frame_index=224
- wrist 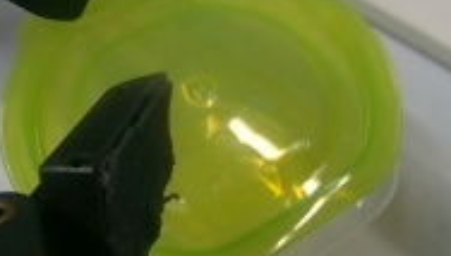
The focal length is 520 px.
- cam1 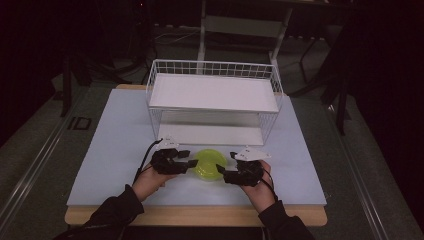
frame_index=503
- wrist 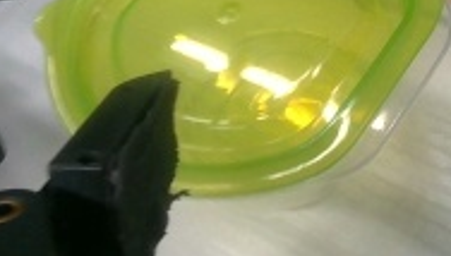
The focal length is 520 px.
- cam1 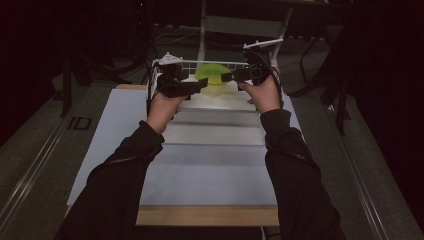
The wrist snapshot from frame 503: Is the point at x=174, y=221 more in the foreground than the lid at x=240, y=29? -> no
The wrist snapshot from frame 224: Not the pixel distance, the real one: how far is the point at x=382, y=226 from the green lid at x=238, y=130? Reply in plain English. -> Around 8 centimetres.
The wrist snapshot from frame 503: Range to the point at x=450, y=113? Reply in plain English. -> Depth: 17 centimetres.
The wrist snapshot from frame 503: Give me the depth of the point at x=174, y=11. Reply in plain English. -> I'd say 16 centimetres.
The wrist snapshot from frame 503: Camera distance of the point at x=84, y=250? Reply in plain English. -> It's about 8 centimetres away.
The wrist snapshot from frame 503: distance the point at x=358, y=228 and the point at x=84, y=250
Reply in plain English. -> Estimated: 10 centimetres.
